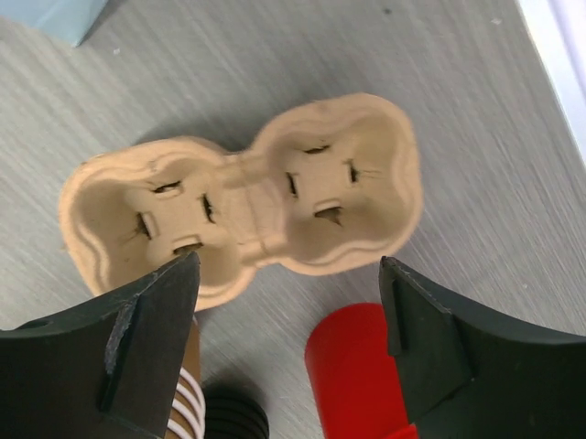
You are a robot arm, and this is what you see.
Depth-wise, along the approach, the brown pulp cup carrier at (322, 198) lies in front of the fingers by 10.0 centimetres.
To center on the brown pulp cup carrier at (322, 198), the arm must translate right.
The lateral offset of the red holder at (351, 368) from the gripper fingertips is 4.5 centimetres to the right.
